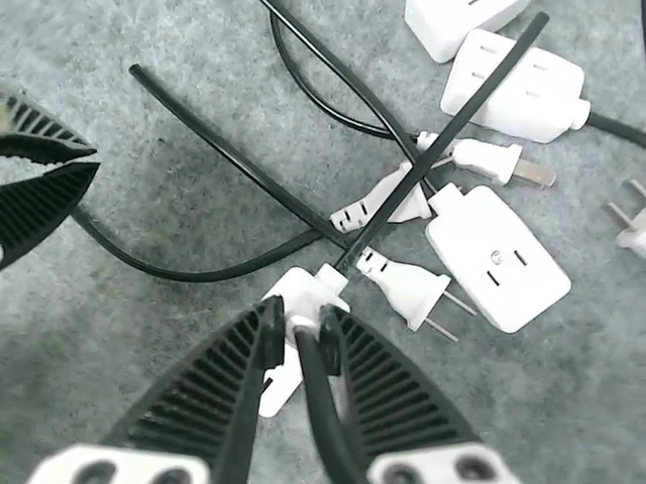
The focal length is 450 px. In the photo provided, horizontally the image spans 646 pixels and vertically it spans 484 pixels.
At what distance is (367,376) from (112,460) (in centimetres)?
5.0

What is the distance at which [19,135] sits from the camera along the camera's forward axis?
0.14 metres

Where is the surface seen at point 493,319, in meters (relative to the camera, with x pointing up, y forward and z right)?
(-0.029, 0.170, 0.060)

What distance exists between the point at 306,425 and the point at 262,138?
120mm

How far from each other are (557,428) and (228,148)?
0.17 metres

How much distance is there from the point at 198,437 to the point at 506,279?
12.6cm

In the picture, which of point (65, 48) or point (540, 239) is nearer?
point (540, 239)

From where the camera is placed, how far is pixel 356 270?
0.19 m

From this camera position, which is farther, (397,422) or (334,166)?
(334,166)

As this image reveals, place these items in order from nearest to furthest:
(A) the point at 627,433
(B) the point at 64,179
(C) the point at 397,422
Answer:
(C) the point at 397,422 < (B) the point at 64,179 < (A) the point at 627,433

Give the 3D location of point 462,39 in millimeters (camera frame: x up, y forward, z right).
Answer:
(83, 187, 53)

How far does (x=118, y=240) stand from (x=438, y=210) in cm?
13.2

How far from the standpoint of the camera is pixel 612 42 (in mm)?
201

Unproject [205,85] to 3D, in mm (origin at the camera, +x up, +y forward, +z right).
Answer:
(70, 203, -57)

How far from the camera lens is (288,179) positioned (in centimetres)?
19.4

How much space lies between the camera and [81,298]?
0.19 metres

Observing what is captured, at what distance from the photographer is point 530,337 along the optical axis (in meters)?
0.18

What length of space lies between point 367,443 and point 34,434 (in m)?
0.16

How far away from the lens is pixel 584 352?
178 millimetres

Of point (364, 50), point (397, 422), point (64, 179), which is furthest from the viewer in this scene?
point (364, 50)

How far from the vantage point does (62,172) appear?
151 mm

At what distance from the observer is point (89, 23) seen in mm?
210

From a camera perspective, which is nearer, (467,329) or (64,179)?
(64,179)
